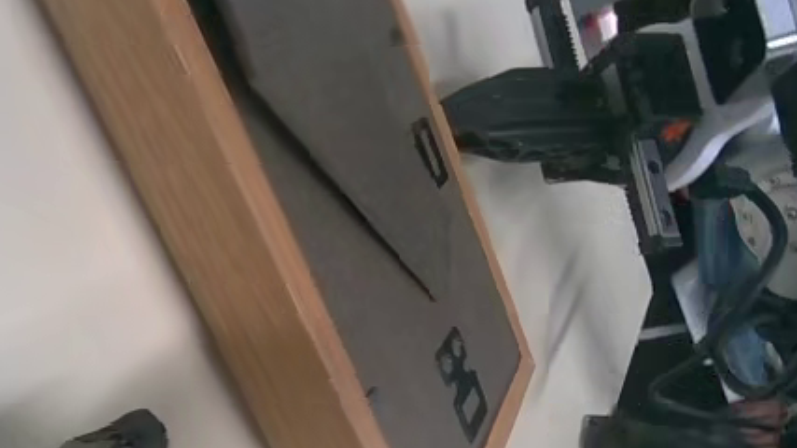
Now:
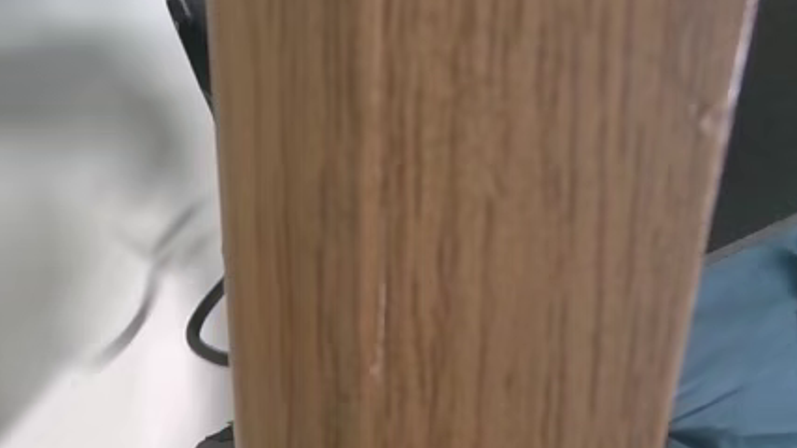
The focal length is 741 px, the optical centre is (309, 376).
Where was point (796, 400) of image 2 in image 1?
out of view
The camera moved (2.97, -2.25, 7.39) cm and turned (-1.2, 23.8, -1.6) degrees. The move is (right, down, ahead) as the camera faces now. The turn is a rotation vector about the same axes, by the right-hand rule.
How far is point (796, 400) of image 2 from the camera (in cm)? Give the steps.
In image 1: out of view, so can't triangulate
Estimated depth ≈ 77.1 cm
